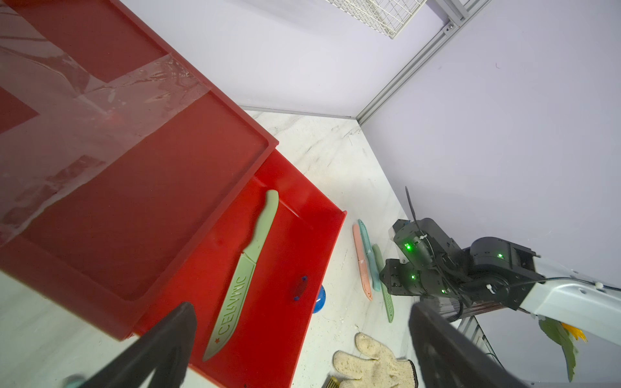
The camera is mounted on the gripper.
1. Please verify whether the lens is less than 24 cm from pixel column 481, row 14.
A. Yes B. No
B
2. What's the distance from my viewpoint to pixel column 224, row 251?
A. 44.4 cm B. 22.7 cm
B
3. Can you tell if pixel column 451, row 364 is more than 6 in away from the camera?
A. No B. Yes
A
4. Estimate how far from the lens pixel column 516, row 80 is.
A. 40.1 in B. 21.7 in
B
